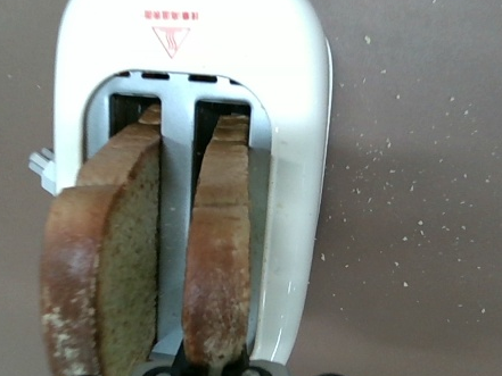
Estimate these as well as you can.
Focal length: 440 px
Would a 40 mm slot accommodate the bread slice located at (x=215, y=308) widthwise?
yes
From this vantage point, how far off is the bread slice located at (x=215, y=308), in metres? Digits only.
0.120
